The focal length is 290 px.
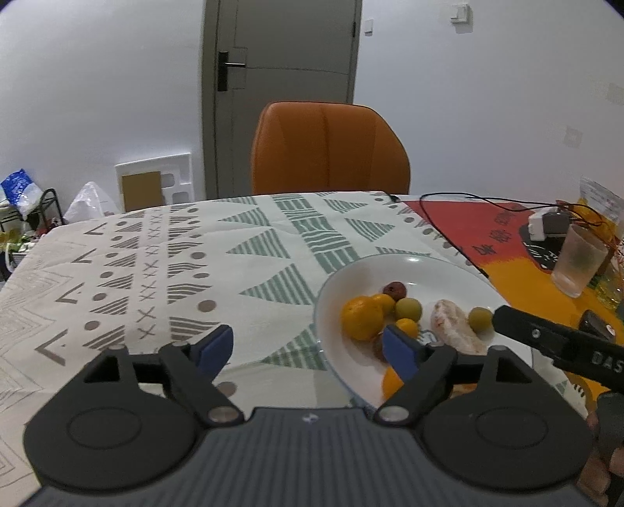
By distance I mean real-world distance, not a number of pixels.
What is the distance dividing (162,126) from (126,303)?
1431 millimetres

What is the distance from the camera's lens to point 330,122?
0.741 meters

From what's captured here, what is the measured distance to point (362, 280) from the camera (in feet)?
0.918

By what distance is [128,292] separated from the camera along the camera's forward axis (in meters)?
0.268

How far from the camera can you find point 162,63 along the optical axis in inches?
43.40

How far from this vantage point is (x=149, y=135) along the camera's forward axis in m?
1.296

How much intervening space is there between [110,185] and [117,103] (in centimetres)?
47.9

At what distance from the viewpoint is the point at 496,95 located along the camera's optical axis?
673mm

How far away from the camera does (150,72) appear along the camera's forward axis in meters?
1.104

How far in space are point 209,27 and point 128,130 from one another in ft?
2.294

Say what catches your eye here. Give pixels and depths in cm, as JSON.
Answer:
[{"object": "large orange mandarin", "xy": [362, 318], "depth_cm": 23.1}, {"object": "tablecloth", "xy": [164, 250], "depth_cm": 34.0}]

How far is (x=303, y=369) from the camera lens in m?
0.221

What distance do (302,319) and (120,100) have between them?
5.232 feet

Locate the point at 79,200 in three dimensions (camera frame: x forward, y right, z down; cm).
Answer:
(113.8, -120.1, -31.3)

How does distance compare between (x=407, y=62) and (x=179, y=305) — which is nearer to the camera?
(x=179, y=305)

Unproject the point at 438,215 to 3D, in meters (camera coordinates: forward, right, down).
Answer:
(0.510, 0.247, -0.086)

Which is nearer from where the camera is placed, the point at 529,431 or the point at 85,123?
the point at 529,431

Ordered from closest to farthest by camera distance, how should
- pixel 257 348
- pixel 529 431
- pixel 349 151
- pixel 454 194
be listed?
pixel 529 431, pixel 257 348, pixel 454 194, pixel 349 151
